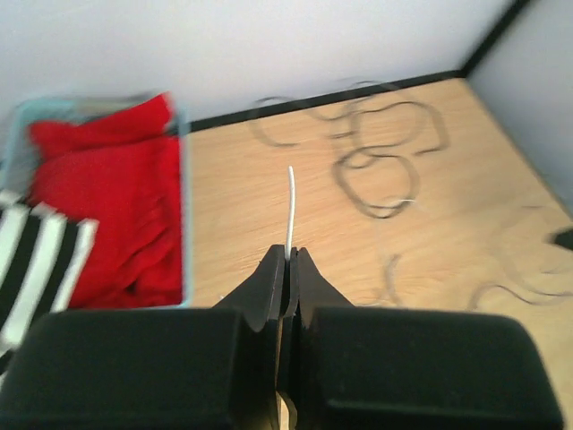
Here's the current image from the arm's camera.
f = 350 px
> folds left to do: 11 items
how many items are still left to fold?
There are 11 items left to fold.
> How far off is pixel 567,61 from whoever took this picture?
Its depth is about 0.654 meters.
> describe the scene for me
A wrist camera looks past two dark gripper jaws at a light wood-look surface against pale walls with black trim. On the left, a light blue bin holds red fabric, with black and white striped fabric next to it. Thin dark cables lie loosely coiled toward the back, and most of the view is a bit blurry.
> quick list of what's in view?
gripper jaws, light blue bin, red cloth, black and white striped cloth, dark cables, wood-look surface
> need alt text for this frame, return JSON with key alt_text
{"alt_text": "Gripper view of a light wood-look surface with a blue bin of red fabric, striped fabric and loose dark cables"}
